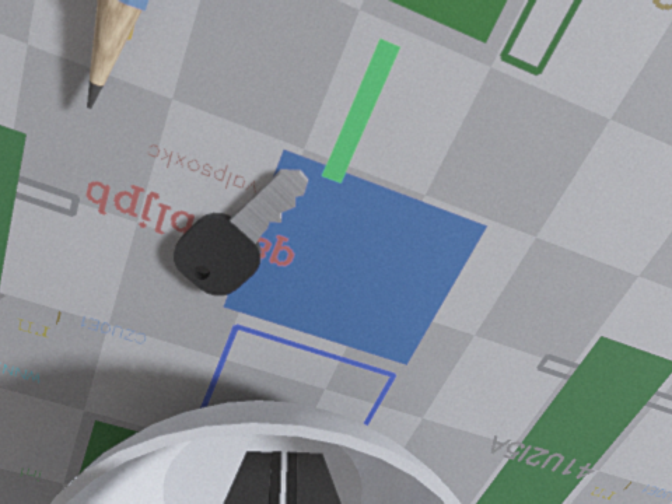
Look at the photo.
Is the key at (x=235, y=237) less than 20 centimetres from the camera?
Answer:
yes
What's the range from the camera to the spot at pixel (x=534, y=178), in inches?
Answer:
5.1 inches
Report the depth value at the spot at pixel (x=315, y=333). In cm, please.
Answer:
14.3 centimetres
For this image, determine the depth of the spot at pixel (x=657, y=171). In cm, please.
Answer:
13.1 centimetres
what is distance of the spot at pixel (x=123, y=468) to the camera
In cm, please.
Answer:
13.8 centimetres
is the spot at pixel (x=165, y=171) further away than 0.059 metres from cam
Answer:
yes
